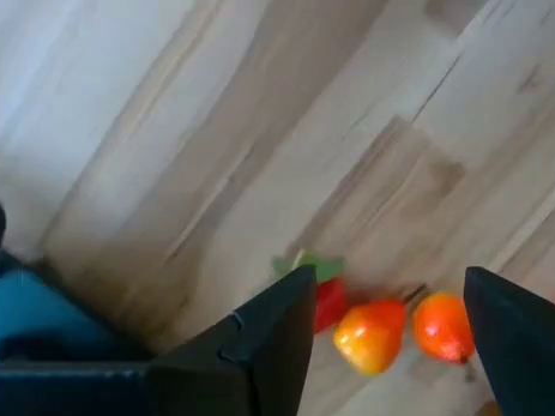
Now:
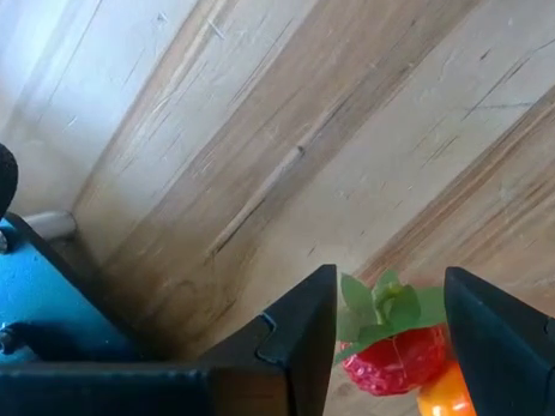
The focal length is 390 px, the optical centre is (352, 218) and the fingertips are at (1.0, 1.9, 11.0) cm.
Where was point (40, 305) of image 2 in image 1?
[32, 317]
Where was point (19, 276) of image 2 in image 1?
[10, 297]
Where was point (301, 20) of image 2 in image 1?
[223, 89]
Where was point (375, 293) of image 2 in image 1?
[296, 265]
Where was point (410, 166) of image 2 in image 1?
[308, 179]
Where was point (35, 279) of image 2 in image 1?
[25, 298]
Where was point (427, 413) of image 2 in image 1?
[338, 342]
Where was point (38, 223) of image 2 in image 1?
[19, 253]
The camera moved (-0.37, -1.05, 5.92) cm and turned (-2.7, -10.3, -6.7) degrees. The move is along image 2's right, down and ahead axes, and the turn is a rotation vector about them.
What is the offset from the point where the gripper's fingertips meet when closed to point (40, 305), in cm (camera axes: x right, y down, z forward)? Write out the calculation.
Match in image 1: (32, 317)
Lens distortion: small
Without the rotation = (32, 317) rotated by (2.7, 10.3, 6.7) degrees = (130, 258)
Parallax in x = 130 - 40 = 90 px
Pixels from centre = 130 - 352 = -222 px
Depth = (focal length * move right - pixels from centre * move ahead) / parallax = (390 * (-0.37) - (-222) * 5.92) / 90 = (-144.3 - (-1314.24)) / 90 = 1169.94 / 90 = 13.0 cm
Right of the camera: about -10.6 cm
Down from the camera: about 2.9 cm
Offset = (right, down, depth) - fingertips = (-10.6, 2.9, 13.0) - (1.0, 1.9, 11.0) = (-11.6, 1.0, 2.0) cm
Between the fingers? no
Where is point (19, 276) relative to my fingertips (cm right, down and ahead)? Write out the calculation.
Match in image 1: (10, 297)
Lens distortion: small
Without the rotation = (10, 297) rotated by (2.7, 10.3, 6.7) degrees = (115, 238)
Parallax in x = 115 - 19 = 96 px
Pixels from centre = 115 - 352 = -237 px
Depth = (focal length * move right - pixels from centre * move ahead) / parallax = (390 * (-0.37) - (-237) * 5.92) / 96 = (-144.3 - (-1403.04)) / 96 = 1258.74 / 96 = 13.1 cm
Right of the camera: about -11.4 cm
Down from the camera: about 2.0 cm
Offset = (right, down, depth) - fingertips = (-11.4, 2.0, 13.1) - (1.0, 1.9, 11.0) = (-12.4, 0.1, 2.1) cm
Between the fingers? no
